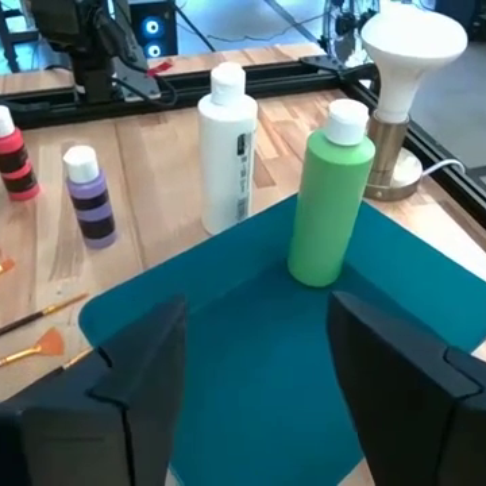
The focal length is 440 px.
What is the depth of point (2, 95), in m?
0.609
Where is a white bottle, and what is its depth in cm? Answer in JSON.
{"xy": [226, 107], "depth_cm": 35.3}
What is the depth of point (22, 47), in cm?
259.5
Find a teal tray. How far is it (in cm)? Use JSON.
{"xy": [265, 431], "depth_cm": 30.8}
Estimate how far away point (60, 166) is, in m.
0.527
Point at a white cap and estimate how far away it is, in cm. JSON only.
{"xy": [350, 114], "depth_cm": 29.7}
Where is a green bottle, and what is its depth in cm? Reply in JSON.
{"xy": [340, 149], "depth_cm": 30.9}
